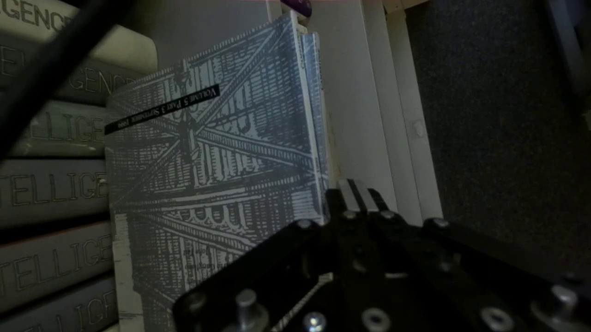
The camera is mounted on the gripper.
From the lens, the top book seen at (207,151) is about 0.201 m away.
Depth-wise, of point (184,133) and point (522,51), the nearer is point (184,133).
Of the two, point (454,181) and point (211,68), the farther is point (454,181).
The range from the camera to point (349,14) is 0.620 m.
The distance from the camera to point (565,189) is 1.089 m.
